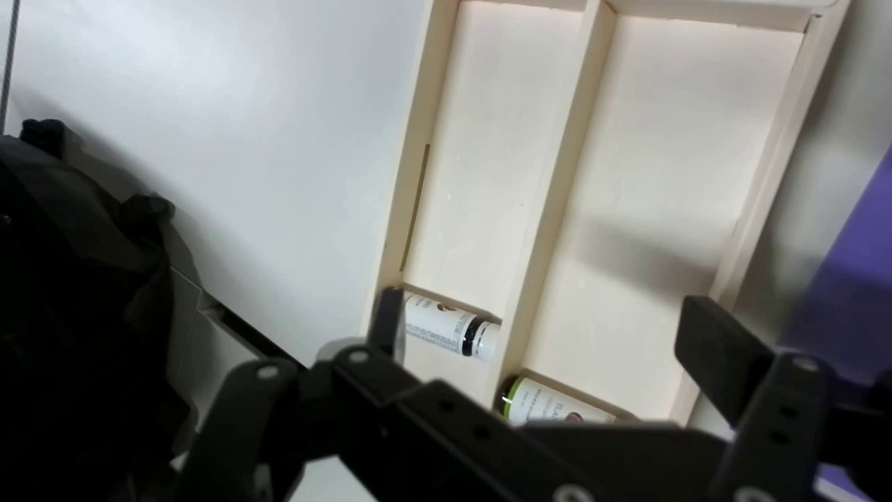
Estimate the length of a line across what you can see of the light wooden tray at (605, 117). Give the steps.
Physical span ≈ 18.5 cm
Edge pixels: (401, 149), (763, 222)
Span in pixels = √((763 − 401)² + (222 − 149)²) = 369 px
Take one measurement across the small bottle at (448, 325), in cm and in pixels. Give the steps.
Physical span ≈ 2.3 cm
Edge pixels: (441, 346), (455, 308)
Span in pixels = √((455 − 441)² + (346 − 308)²) = 40 px
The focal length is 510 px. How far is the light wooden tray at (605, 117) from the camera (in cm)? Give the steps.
Distance from the camera = focal length × physical span ÷ span in pixels = 510 × 18.5 ÷ 369 = 25.6 cm
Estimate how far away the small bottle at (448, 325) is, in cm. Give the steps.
Distance from the camera = focal length × physical span ÷ span in pixels = 510 × 2.3 ÷ 40 = 29.3 cm
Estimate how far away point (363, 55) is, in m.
0.324
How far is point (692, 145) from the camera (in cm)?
24.2
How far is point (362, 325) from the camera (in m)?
0.323
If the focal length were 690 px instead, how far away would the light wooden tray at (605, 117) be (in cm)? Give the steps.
Distance from the camera = focal length × physical span ÷ span in pixels = 690 × 18.5 ÷ 369 = 34.6 cm
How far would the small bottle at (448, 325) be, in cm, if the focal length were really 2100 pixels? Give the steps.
Distance from the camera = focal length × physical span ÷ span in pixels = 2100 × 2.3 ÷ 40 = 120.8 cm
